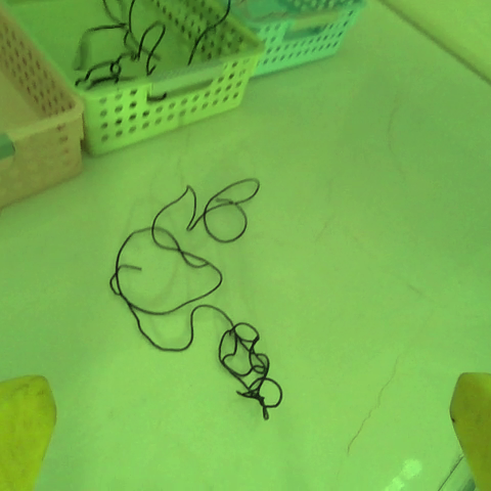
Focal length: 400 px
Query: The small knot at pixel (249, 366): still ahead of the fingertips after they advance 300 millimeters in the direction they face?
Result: no
